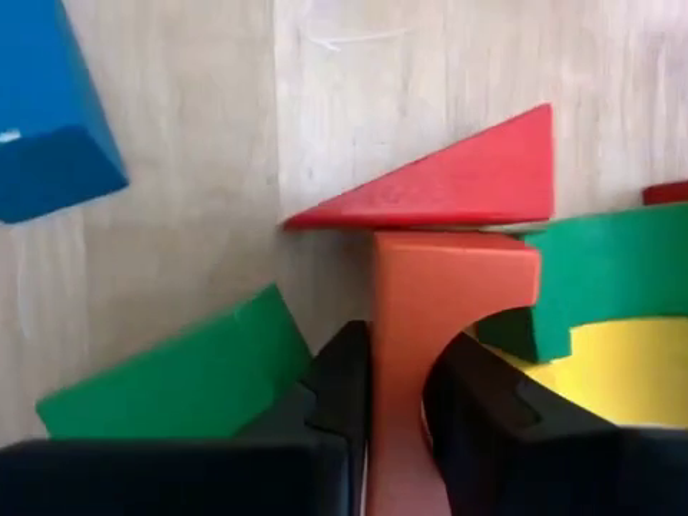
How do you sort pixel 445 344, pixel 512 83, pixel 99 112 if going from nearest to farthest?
pixel 445 344 < pixel 99 112 < pixel 512 83

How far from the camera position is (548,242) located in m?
0.117

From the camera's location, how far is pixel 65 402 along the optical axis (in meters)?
0.103

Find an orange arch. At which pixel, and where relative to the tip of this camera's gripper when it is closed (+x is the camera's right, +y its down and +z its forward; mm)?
(399, 359), offset (0, -1, -24)

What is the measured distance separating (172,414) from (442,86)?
0.351 ft

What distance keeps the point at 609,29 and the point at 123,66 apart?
5.36 inches

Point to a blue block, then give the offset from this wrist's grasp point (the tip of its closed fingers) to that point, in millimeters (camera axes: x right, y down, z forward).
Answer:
(3, 101), offset (-76, -50, -20)

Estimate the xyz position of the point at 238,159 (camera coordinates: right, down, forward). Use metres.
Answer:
(-0.027, -0.025, 0.117)

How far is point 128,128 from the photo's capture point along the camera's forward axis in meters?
0.112

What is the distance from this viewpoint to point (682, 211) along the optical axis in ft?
0.377

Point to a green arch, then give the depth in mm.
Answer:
(642, 265), 119 mm

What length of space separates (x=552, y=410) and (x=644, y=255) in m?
0.077

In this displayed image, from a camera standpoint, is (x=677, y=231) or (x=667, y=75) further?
(x=667, y=75)

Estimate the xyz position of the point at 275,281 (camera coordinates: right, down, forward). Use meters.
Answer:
(-0.018, 0.006, 0.119)

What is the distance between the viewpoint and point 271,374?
9.7cm

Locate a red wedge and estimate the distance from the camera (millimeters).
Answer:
(456, 179), 98 millimeters

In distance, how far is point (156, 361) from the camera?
9.9cm

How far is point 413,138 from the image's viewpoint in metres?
0.125

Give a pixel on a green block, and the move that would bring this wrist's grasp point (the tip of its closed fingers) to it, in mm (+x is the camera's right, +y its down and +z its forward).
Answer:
(177,383), offset (-46, 8, -11)

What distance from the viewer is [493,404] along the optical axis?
0.213 feet

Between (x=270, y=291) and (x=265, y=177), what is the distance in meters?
0.030

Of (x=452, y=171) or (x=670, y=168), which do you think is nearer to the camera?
(x=452, y=171)
